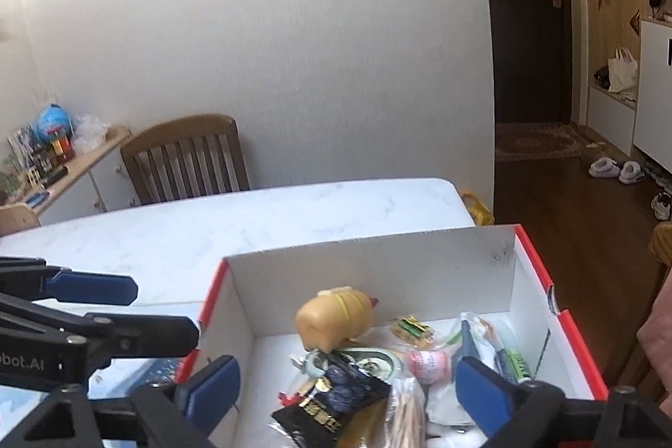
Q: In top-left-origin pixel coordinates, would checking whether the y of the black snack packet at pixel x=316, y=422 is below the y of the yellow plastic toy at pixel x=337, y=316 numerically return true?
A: no
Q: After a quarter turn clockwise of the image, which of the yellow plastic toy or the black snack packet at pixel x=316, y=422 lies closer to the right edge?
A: the yellow plastic toy
